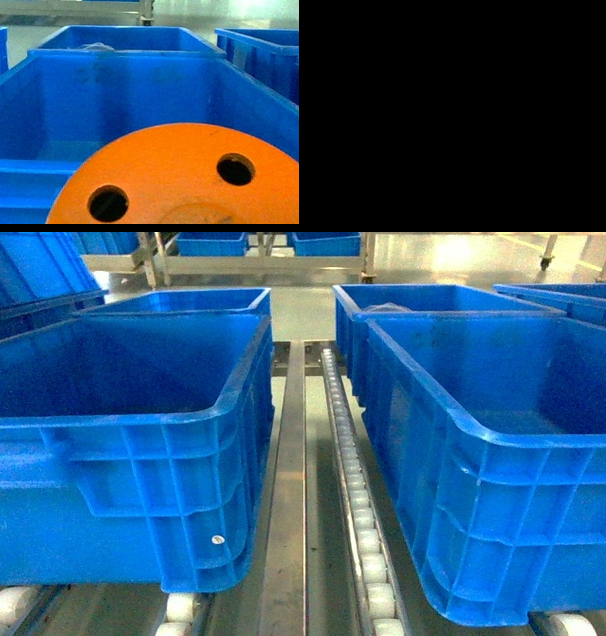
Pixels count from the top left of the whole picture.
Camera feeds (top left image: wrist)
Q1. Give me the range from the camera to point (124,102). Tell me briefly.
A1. The camera sees point (124,102) at a depth of 63.2 cm.

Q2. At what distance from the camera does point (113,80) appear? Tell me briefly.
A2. From the lens, point (113,80) is about 62.0 cm away.

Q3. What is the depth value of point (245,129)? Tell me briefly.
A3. By my estimate, point (245,129) is 46.7 cm from the camera.

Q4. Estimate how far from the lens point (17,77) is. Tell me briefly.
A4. The distance between the lens and point (17,77) is 47.8 cm.

